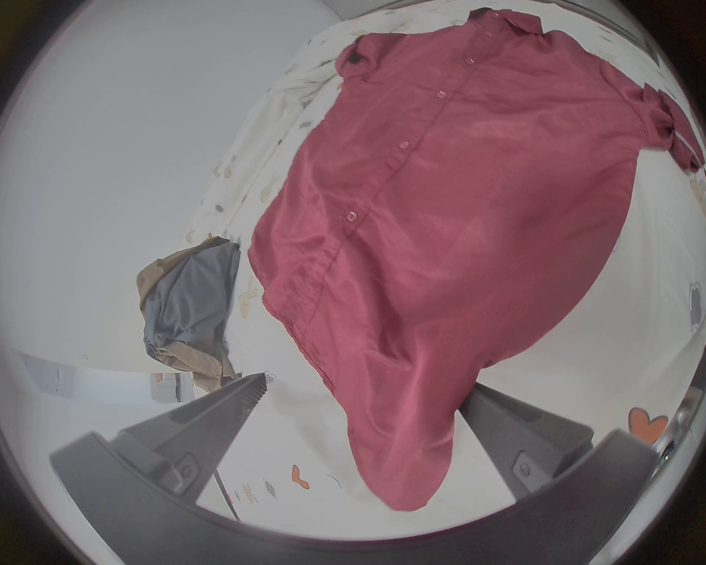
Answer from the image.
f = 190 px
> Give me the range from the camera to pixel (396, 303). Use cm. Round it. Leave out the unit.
16
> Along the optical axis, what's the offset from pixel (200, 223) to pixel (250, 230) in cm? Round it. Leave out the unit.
-23
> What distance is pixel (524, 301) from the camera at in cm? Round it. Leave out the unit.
10
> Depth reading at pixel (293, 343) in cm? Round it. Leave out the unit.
25
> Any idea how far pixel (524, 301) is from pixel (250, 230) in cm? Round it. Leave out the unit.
51
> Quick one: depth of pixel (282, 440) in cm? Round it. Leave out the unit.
24
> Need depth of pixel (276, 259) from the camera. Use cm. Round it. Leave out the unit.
29
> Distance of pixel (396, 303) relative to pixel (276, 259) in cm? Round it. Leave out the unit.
21
